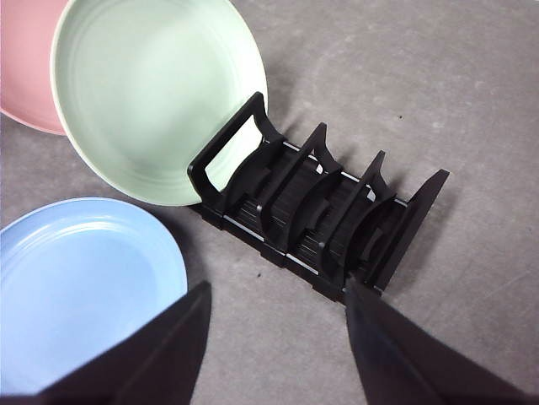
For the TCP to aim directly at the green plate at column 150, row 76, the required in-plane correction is 4.3 inches to the left and 2.1 inches up.
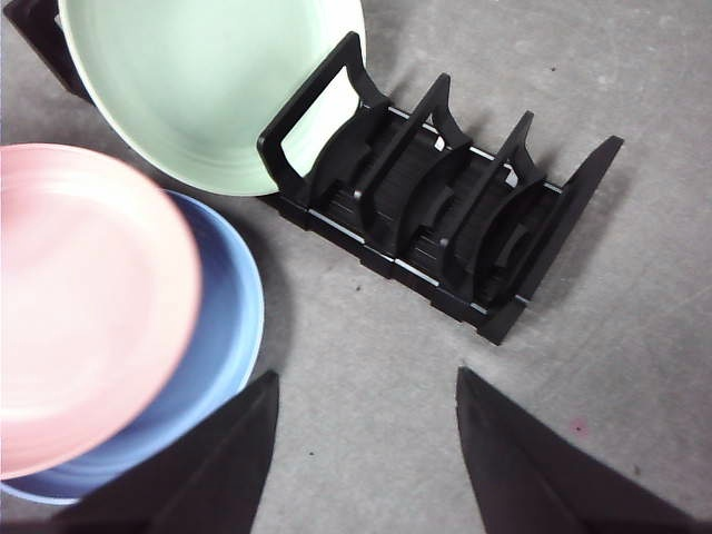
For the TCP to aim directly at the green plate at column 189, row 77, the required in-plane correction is 4.3 inches to the left and 2.7 inches up.
